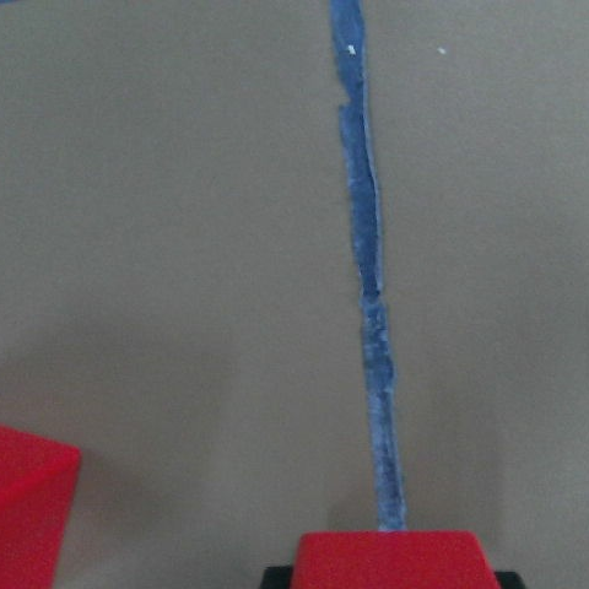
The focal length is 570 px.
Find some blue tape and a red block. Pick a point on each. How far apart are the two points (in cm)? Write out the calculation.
Blue tape: pixel (369, 207), depth ≈ 16.7 cm
Red block: pixel (334, 558), depth ≈ 14.0 cm
Gap in the image plane ≈ 9.1 cm
Depth gap = 16.7 - 14.0 = 2.7 cm
Distance = √(gap in the image plane² + depth gap²) = √(9.1² + 2.7²) = 9.5 cm
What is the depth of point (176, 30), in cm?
16.8
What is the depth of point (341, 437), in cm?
16.9
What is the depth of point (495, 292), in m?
0.166
